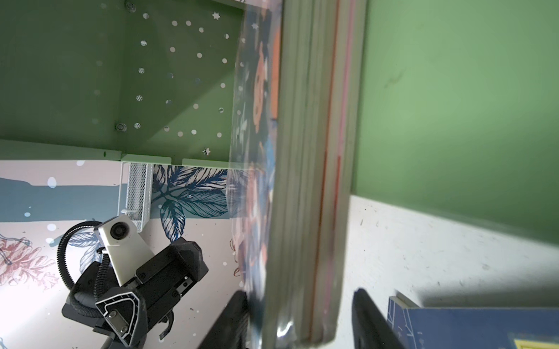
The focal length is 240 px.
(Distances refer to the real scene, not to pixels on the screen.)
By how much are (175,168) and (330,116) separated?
2.287 ft

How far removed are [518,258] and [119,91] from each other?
1.242 ft

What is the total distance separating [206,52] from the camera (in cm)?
30.3

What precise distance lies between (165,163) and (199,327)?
2.127 feet

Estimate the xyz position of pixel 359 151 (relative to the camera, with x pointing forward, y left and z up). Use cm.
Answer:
(7.4, -2.6, 0.7)

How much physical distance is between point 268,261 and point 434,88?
64 millimetres

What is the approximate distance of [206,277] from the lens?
74.9 centimetres

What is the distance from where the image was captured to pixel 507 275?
0.443ft

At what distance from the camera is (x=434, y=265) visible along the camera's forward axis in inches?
7.21

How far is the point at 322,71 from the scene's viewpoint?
7.2 centimetres

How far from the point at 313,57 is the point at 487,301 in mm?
180

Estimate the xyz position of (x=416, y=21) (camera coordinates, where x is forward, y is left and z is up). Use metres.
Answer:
(0.050, -0.031, 0.033)

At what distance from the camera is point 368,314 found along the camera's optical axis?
78mm

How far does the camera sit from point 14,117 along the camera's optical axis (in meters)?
0.259

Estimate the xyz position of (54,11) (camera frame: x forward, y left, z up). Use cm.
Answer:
(26.3, 23.2, 15.9)

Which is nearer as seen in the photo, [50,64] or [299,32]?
[299,32]

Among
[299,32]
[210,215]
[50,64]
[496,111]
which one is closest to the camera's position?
[496,111]

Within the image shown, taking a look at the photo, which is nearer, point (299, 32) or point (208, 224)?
point (299, 32)

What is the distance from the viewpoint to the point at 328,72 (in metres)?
0.072

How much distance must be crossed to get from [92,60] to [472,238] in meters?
0.390

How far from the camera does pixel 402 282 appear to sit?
0.216m

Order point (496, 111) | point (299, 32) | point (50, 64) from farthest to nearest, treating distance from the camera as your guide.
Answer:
point (50, 64), point (299, 32), point (496, 111)

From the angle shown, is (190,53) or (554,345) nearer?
(554,345)
